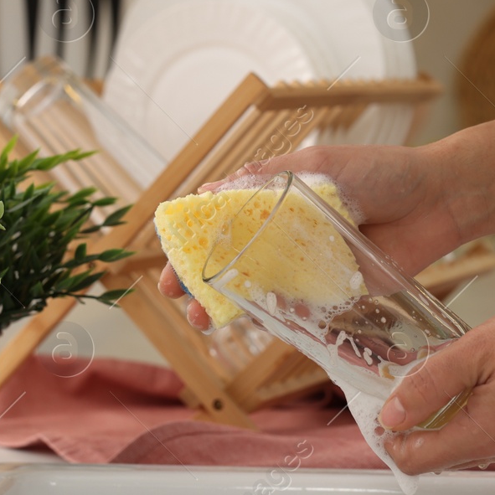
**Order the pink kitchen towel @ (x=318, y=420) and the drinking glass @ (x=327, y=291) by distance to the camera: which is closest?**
drinking glass

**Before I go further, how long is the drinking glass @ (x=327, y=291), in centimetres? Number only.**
13.6

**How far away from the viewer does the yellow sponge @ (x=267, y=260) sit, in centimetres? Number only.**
76.9

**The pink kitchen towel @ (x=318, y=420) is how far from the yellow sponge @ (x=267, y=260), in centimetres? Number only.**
42.7

